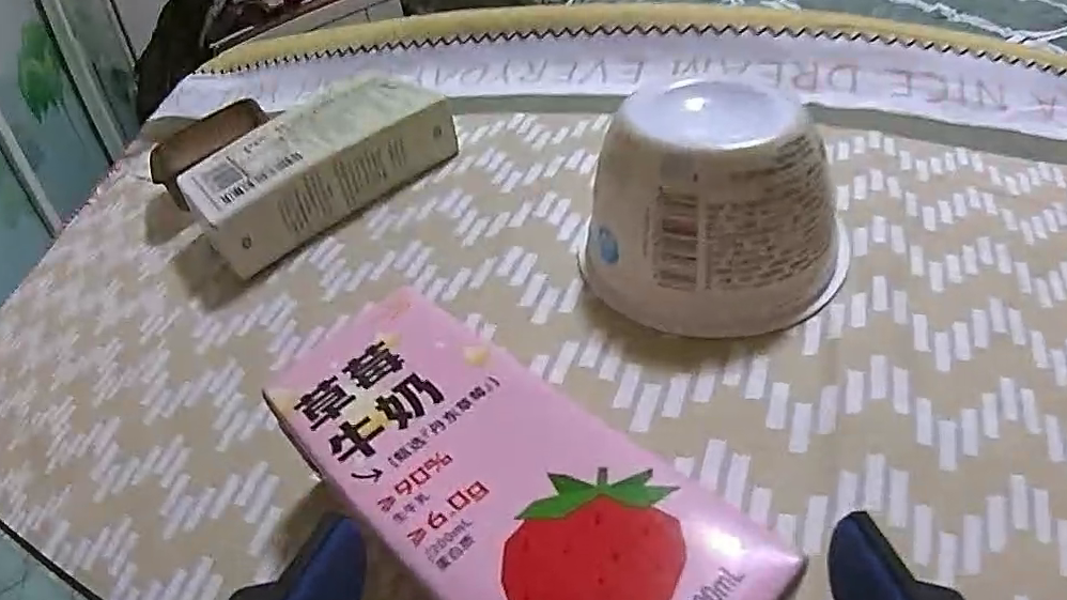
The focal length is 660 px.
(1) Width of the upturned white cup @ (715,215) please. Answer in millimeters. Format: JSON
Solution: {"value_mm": 77}
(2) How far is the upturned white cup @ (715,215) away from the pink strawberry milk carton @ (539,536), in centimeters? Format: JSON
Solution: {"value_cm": 10.5}
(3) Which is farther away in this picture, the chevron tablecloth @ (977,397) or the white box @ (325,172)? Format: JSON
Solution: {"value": "white box"}
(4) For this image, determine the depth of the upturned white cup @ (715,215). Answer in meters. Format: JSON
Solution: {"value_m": 0.177}
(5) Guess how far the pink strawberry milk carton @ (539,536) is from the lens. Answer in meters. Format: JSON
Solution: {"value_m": 0.112}
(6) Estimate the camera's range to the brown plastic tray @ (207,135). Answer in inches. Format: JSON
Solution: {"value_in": 12.4}
